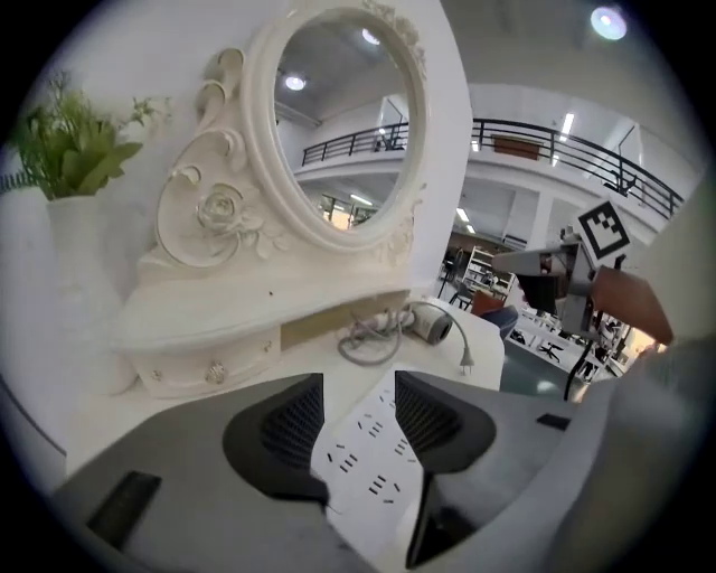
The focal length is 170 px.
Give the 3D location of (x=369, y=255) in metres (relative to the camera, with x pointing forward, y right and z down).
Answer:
(0.471, 0.029, -0.086)

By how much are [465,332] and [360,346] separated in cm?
35.8

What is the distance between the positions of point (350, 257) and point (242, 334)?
0.311 m

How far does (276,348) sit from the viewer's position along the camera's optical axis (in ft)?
0.679

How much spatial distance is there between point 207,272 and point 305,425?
0.797 feet

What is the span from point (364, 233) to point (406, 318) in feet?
0.751

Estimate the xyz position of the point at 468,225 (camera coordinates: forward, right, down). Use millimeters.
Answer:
(4607, 3410, -1912)

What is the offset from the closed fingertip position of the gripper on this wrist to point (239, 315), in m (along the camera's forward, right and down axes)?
(0.042, -0.131, -0.024)

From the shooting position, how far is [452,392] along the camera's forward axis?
6.5cm

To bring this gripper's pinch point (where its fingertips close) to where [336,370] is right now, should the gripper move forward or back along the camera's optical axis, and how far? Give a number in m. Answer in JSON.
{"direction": "forward", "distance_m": 0.120}

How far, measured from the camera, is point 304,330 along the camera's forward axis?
300mm

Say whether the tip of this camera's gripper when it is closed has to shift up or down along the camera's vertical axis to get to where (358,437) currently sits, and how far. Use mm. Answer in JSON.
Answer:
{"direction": "down", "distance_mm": 105}

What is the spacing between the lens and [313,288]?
0.895ft

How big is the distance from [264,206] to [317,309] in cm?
18.0

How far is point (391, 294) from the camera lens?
438 mm

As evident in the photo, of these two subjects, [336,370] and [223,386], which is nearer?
[223,386]

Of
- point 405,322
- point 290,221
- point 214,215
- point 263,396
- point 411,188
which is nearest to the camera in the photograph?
point 263,396

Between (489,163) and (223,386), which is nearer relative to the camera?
(223,386)

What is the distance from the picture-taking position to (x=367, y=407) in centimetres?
18.1

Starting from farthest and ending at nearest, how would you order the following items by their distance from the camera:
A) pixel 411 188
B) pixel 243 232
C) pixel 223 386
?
pixel 411 188
pixel 243 232
pixel 223 386

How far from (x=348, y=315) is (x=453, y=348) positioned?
26.4 centimetres

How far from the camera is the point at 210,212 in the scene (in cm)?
16.3

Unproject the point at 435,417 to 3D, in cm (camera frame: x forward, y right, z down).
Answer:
(6.0, 3.4, 5.9)

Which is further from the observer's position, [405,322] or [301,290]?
[405,322]

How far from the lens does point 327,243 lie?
0.332m

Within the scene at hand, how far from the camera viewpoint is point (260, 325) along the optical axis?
0.503ft

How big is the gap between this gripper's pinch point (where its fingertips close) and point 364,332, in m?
0.209
